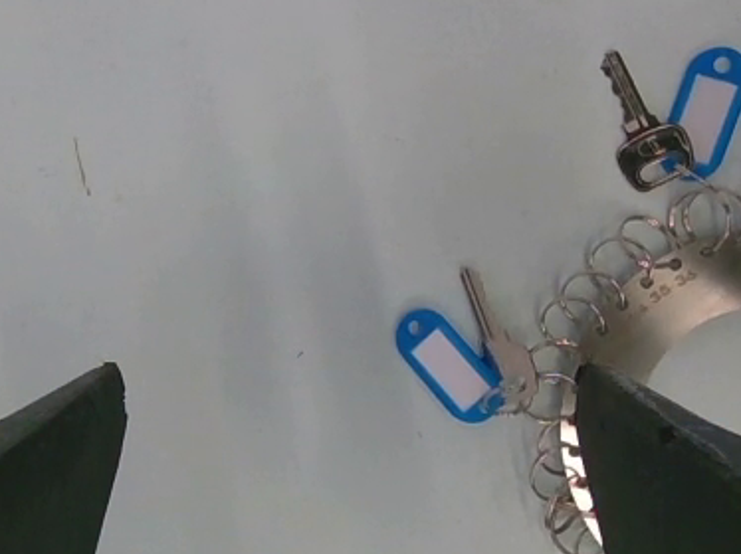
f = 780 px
After rotating the image 180 degrees, is the bare silver key at 654,143 on the left or right of the blue tag at 460,378?
Options: left | right

left

Would the bare silver key at 654,143 have to move leftward in the picture to reach its centre?
Options: yes | no

yes

